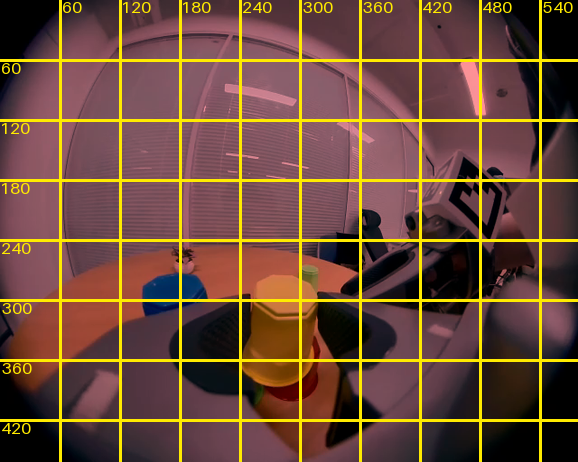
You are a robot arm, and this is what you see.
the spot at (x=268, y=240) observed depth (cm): 84.0
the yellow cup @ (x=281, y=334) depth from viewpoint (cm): 7.6
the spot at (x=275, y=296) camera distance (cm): 8.4
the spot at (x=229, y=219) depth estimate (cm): 73.5
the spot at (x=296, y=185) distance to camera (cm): 85.3
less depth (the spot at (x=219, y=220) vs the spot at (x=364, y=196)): spot at (x=219, y=220)
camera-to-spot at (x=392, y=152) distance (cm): 123.6
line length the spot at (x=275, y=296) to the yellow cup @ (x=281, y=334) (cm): 2.6
